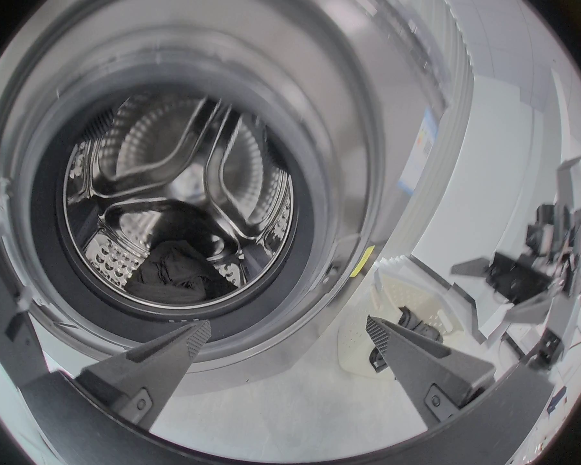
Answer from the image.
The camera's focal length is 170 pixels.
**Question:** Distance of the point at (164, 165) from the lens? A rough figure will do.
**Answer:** About 29 cm

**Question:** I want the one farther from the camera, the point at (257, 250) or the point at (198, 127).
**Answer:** The point at (257, 250)

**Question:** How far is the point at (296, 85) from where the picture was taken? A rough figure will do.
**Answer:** About 9 cm

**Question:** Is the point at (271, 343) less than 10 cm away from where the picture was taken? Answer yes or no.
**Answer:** No

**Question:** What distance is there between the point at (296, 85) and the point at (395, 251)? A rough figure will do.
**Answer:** About 192 cm

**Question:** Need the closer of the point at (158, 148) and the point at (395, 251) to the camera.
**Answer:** The point at (158, 148)

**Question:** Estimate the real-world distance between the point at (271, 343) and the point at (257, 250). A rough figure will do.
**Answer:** About 26 cm

